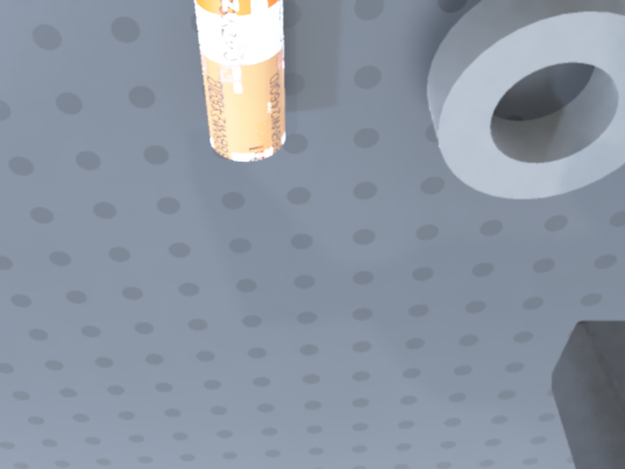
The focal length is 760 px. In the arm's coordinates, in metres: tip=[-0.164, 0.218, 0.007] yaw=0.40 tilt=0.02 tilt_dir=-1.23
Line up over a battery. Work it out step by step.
Battery: pixel (243, 76)
Spot straight below the gripper: (251, 18)
Offset right in the picture ≈ -0.002 m
Offset up in the picture ≈ -0.015 m
Picture right, in the arm's axes = (cos(yaw), sin(yaw)) = (cos(0.40), sin(0.40)) = (0.921, 0.389)
Picture up, in the arm's axes = (-sin(yaw), cos(yaw)) = (-0.389, 0.921)
Move = offset right · picture right + offset up · picture up = -0.002 · (0.921, 0.389) + (-0.015) · (-0.389, 0.921) = (0.004, -0.015) m
Target = tip + move = (-0.164, 0.218) + (0.004, -0.015) = (-0.160, 0.203) m
Length of the move = √(0.004² + (-0.015)²) = 0.016 m
Lined up to begin with (within 0.02 m)? 0.016 < 0.02, so yes
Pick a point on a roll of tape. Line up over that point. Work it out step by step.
Roll of tape: pixel (568, 132)
Spot straight below the gripper: (251, 18)
Offset right in the picture ≈ 0.088 m
Offset up in the picture ≈ -0.043 m
Picture right, in the arm's axes = (cos(yaw), sin(yaw)) = (cos(0.40), sin(0.40)) = (0.921, 0.389)
Picture up, in the arm's axes = (-sin(yaw), cos(yaw)) = (-0.389, 0.921)
Move = offset right · picture right + offset up · picture up = 0.088 · (0.921, 0.389) + (-0.043) · (-0.389, 0.921) = (0.098, -0.005) m
Target = tip + move = (-0.164, 0.218) + (0.098, -0.005) = (-0.066, 0.213) m
Length of the move = √(0.098² + (-0.005)²) = 0.098 m
Lined up to begin with (within 0.02 m)? 0.098 ≥ 0.02, so no
